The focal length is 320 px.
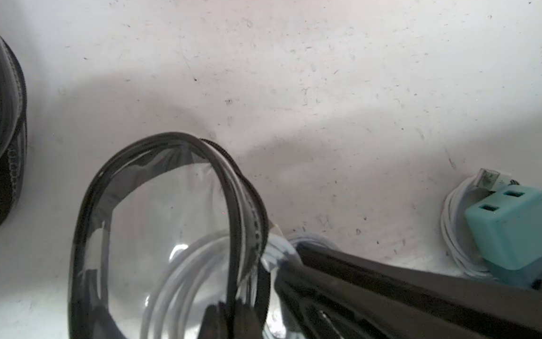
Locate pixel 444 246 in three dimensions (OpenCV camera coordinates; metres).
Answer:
(0.116, 0.047, 0.243)

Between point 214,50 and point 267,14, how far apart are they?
0.144 ft

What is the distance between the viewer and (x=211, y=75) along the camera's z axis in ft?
0.60

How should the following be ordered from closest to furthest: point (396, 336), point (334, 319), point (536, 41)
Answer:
point (396, 336), point (334, 319), point (536, 41)

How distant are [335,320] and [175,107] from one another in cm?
12.5

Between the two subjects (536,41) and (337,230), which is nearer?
(337,230)

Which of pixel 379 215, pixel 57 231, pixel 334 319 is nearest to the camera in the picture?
pixel 334 319

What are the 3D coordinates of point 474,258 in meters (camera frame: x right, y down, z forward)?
(0.135, 0.055, 0.246)

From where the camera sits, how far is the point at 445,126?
0.25 metres

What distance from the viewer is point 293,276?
124 mm

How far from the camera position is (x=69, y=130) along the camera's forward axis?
154 mm

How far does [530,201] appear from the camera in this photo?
0.722 ft

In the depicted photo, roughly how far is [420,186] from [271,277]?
153 mm

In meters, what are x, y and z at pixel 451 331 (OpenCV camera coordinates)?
(0.050, 0.042, 0.103)

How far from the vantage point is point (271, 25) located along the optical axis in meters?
0.20

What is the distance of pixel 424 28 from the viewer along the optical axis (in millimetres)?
248

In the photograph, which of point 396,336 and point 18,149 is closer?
point 396,336

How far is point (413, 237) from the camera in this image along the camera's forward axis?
23.3 centimetres

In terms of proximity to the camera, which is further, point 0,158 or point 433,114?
point 433,114

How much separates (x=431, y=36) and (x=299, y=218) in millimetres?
165

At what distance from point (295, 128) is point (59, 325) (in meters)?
0.16

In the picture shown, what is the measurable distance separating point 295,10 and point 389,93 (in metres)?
0.09

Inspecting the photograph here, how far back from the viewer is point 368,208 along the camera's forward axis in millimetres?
221
